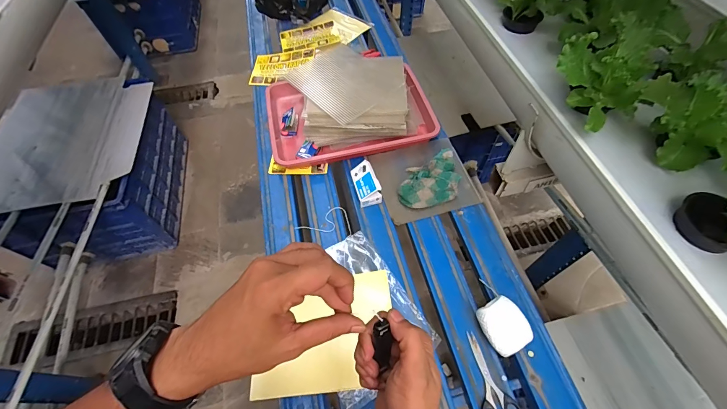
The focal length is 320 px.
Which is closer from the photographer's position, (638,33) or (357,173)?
(638,33)

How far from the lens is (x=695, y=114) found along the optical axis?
435 millimetres

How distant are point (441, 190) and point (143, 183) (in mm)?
1328

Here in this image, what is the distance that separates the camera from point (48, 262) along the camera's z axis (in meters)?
1.406

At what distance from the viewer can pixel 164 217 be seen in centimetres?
154.2

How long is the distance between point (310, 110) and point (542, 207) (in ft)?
4.712

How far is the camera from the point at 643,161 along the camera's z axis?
0.472m

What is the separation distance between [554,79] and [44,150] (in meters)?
1.862

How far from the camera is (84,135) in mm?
1395

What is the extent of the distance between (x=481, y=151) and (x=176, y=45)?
227.2cm

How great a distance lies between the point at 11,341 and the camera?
1.394 meters

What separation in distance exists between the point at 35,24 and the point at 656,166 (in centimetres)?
142.6

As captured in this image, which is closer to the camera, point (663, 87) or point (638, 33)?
point (663, 87)

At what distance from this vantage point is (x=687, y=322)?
401 millimetres

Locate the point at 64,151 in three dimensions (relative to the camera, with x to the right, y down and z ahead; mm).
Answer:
(-1267, -226, 1353)

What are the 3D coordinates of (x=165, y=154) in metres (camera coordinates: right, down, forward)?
(-1.019, -0.260, 1.647)

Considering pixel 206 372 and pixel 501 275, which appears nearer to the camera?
pixel 206 372

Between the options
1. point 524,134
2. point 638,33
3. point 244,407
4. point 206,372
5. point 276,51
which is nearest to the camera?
point 206,372

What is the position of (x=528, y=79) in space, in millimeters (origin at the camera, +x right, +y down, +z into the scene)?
(296, -225, 574)

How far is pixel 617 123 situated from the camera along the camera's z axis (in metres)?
0.512

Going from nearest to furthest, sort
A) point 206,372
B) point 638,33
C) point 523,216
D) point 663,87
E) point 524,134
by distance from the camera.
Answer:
point 206,372, point 663,87, point 638,33, point 524,134, point 523,216

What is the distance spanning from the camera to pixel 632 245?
45.7cm

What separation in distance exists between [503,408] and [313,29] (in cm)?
114.9
